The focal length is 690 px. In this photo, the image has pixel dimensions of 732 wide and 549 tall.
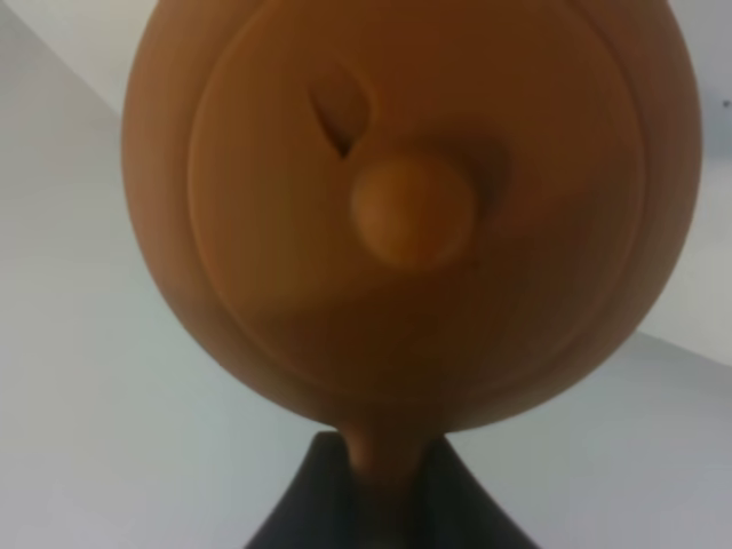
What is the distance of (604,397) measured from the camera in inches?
14.19

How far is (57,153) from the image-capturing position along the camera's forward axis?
14.56 inches

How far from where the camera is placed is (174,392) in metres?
0.393

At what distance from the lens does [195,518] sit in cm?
40.0

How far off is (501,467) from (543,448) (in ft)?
0.080

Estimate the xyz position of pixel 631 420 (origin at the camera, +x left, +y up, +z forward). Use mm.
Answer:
(-136, -76, 358)

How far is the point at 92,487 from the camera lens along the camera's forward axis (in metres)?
0.390

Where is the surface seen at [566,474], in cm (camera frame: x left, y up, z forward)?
(-10.5, -10.6, 36.5)

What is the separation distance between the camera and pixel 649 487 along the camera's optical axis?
1.169ft

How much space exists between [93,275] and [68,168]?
58mm

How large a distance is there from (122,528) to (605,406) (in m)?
0.272

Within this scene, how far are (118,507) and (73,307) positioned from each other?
0.378 ft

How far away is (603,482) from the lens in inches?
14.22

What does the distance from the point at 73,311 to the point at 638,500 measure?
31.3cm

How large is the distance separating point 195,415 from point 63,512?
0.291ft

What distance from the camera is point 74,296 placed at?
1.250ft

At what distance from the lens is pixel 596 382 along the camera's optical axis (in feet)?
1.185

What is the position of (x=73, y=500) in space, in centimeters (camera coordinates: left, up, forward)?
(16.1, -12.7, 39.0)
